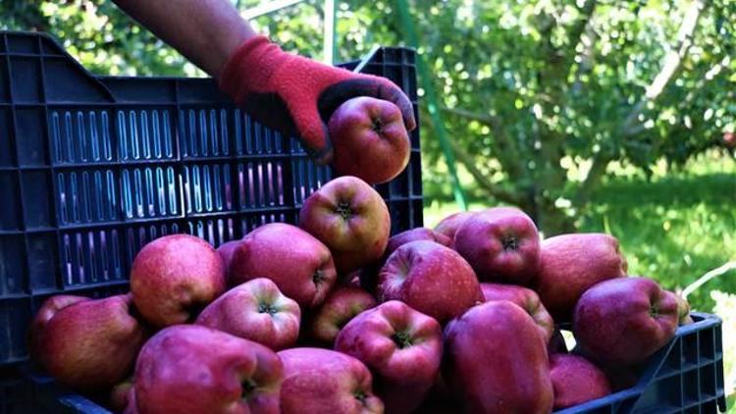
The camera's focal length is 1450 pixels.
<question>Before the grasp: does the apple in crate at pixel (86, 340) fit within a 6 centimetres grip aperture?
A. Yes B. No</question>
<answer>B.</answer>
